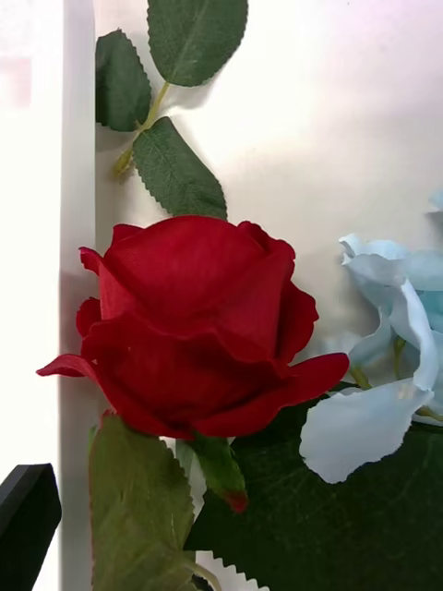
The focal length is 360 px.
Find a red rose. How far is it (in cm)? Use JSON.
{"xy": [175, 327], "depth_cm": 8.3}
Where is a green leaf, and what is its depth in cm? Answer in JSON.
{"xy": [182, 42], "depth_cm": 15.6}
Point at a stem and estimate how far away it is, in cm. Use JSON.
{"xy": [359, 376], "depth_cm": 13.4}
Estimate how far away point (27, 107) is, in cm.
17.0
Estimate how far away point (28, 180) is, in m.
0.17
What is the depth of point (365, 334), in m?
0.15
